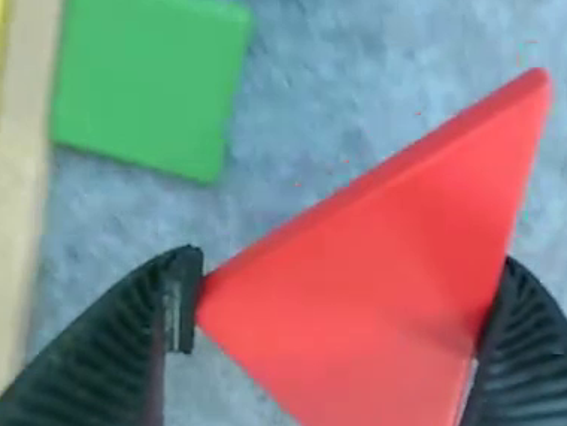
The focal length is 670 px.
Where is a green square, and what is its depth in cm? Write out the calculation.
Position in the image: (149, 57)
Edge pixels: (60, 54), (231, 96)
Span in pixels = √((231 - 60)² + (96 - 54)²) = 176 px
Physical span ≈ 3.4 cm
Distance from the camera = focal length · physical span / span in pixels = 670 · 3.4 / 176 = 12.9 cm
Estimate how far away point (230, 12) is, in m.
0.126
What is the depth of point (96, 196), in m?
0.148
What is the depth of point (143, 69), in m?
0.130
